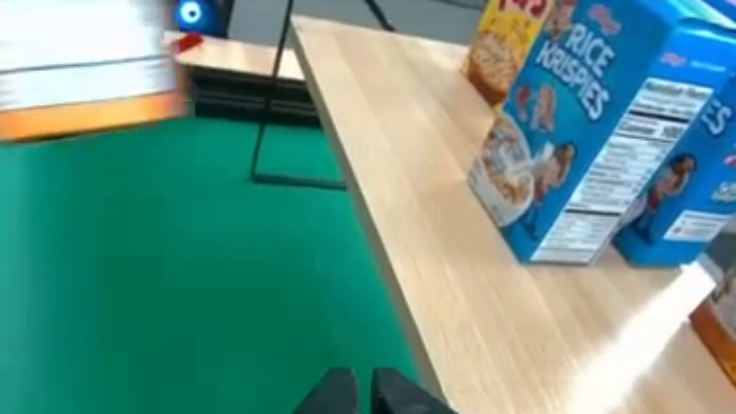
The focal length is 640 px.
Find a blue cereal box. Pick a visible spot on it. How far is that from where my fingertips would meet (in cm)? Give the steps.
Where the fingertips would meet: pixel (378, 400), depth ≈ 10.9 cm
Blue cereal box: pixel (639, 51), depth ≈ 24.4 cm
Ahead = object depth − fingertip depth = 24.4 − 10.9 = 13.5 cm
Right of the fingertips ≈ 11.5 cm
Down from the fingertips ≈ -11.2 cm
Distance = √(ahead² + right² + down²) = √(13.5² + 11.5² + (-11.2)²) = 21.0 cm
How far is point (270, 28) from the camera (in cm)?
293.9
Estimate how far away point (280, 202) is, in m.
0.54
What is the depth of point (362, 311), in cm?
47.3
